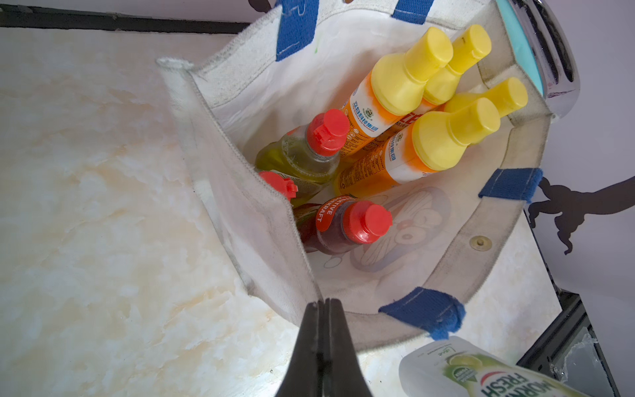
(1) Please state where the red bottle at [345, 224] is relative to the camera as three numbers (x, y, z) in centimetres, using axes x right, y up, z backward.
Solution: (1.9, -2.4, -16.9)
